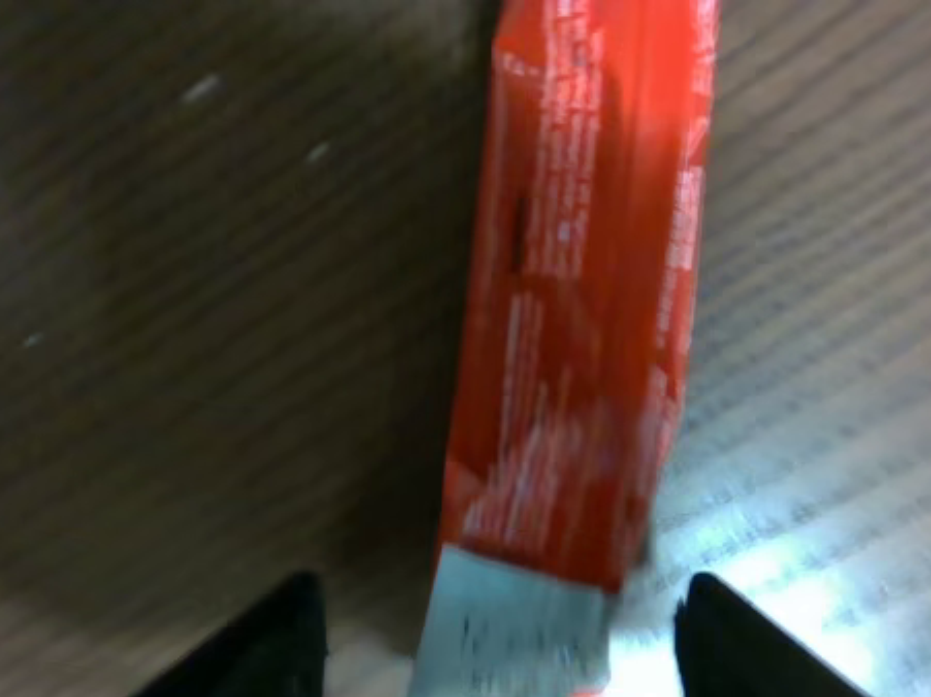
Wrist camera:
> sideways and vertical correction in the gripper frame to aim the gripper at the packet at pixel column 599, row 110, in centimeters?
right 1.3, up 6.5
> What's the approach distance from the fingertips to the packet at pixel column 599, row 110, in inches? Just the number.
0.6
